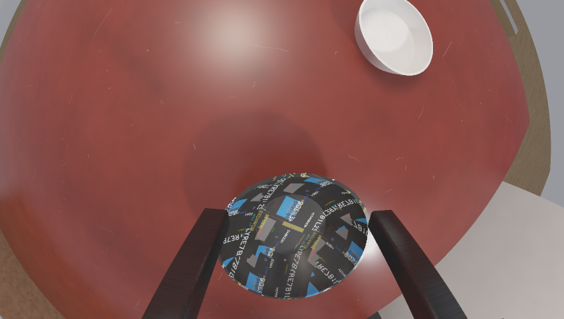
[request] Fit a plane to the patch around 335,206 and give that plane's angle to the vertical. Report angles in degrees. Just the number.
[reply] 42
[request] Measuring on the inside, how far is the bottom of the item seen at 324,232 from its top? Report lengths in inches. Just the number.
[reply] 1.4
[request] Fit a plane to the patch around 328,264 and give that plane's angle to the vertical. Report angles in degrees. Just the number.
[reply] 38
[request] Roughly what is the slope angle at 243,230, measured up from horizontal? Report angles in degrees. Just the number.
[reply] 48
